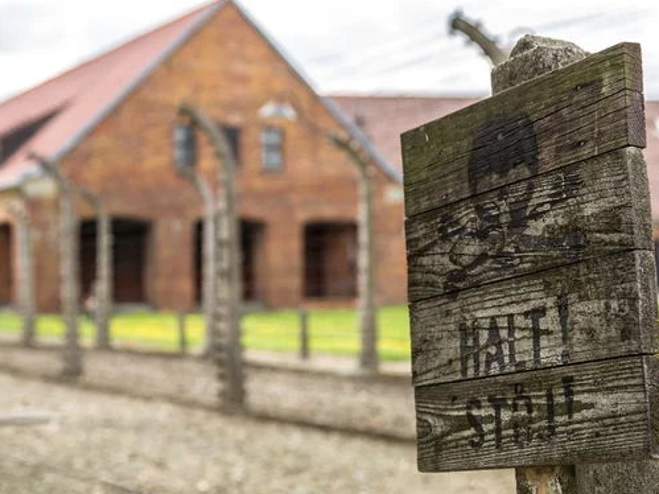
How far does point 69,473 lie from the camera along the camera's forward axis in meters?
7.97

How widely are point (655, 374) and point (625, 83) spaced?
1.72 feet

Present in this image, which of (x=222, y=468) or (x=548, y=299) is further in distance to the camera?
(x=222, y=468)

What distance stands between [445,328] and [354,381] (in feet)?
36.4

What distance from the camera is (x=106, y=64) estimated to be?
33334 millimetres

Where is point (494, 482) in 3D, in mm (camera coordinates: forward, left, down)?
(7420, -1068, 1525)

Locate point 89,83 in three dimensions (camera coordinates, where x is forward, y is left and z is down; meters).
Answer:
(32.21, 6.74, -4.58)

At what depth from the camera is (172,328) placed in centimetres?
2446

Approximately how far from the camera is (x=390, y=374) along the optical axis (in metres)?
13.4

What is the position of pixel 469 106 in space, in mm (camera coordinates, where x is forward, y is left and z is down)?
(2340, -286, -287)

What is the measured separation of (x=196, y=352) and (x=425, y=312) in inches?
639

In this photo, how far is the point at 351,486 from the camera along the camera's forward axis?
748 centimetres

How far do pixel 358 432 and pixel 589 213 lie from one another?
7.70 metres

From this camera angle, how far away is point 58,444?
9625mm

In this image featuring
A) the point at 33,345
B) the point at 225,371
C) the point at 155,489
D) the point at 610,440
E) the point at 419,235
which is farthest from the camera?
the point at 33,345

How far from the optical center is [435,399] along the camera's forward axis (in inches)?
96.6

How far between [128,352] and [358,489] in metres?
12.0

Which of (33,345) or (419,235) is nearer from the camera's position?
(419,235)

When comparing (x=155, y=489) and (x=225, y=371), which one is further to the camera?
(x=225, y=371)

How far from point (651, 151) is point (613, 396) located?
40129 mm

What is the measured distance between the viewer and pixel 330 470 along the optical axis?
804cm

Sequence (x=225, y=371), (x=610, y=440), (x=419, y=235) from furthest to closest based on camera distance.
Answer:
1. (x=225, y=371)
2. (x=419, y=235)
3. (x=610, y=440)

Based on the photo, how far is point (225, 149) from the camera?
1164 cm
